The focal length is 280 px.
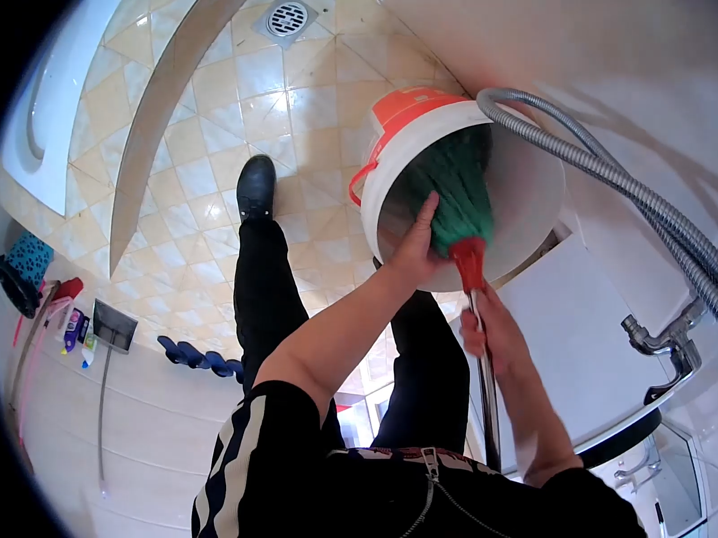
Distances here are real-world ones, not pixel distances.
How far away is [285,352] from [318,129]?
1.586 feet

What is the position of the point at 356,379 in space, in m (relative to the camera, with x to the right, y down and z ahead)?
(-0.036, 0.831, 1.981)

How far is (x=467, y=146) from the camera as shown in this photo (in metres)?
0.433

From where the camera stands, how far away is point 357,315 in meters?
0.320

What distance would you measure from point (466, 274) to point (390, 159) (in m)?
0.192

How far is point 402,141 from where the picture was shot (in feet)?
0.970

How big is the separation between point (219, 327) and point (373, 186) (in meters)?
0.964

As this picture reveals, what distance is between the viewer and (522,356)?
0.299m

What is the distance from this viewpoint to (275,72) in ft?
1.460

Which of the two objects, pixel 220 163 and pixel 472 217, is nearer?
pixel 472 217

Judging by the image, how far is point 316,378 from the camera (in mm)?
276

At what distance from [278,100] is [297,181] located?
213 mm

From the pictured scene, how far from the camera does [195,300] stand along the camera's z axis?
0.883 m

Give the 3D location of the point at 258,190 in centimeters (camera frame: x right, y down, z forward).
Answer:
(-23.7, -17.9, 59.3)

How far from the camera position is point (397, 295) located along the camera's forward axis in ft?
1.171

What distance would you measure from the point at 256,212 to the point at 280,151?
14.9 cm

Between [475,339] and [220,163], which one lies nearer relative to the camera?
[475,339]

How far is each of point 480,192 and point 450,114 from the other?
0.546 ft

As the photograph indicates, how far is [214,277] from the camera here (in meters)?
0.807

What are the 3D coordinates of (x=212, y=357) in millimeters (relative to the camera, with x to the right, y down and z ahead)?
(-723, 414, 1153)
